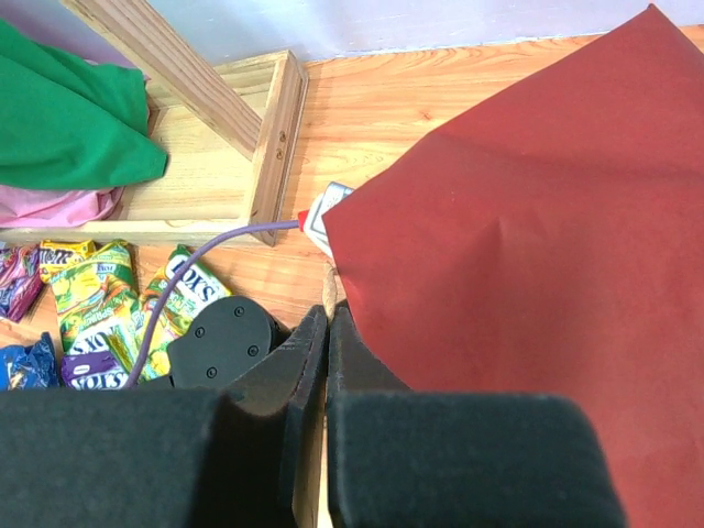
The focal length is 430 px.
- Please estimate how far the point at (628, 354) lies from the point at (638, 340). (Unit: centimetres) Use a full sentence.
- From the point at (628, 354) to the point at (638, 340) it is 0.9 centimeters.
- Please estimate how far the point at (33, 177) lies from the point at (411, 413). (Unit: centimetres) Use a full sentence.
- From the point at (33, 177) to the point at (411, 413) it is 65.7 centimeters.
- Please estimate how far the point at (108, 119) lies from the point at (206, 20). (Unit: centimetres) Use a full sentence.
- From the point at (108, 119) to the point at (206, 20) it is 19.2 centimeters.
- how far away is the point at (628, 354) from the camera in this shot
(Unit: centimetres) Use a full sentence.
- The z-distance from the camera to the point at (628, 354) is 19.6 centimeters.
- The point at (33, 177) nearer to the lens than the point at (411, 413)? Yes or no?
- No
